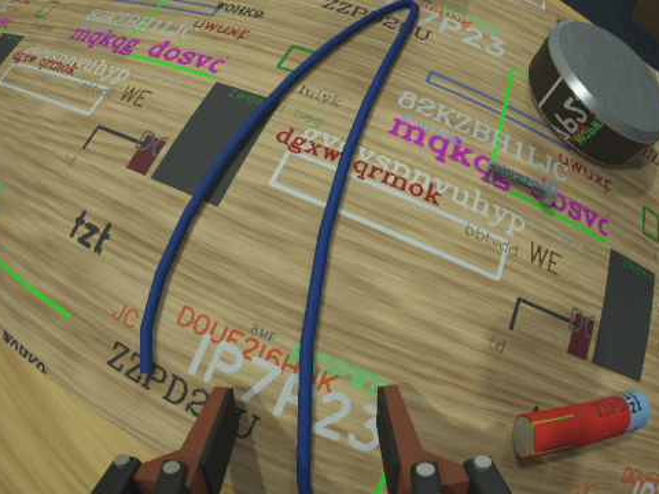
- Looking down the gripper's axis, how far ahead of the tips is the can?
- 4.7 cm.
- What is the lateral distance, with direction, from the gripper tips to the bolt?
- Right 9.9 cm.
- What is the separation between the fingertips and the surface at 161,353?
- 5.9 cm.
- Tell me the sideways distance I'd have to cover to line up with the battery.
- Right 10.3 cm.
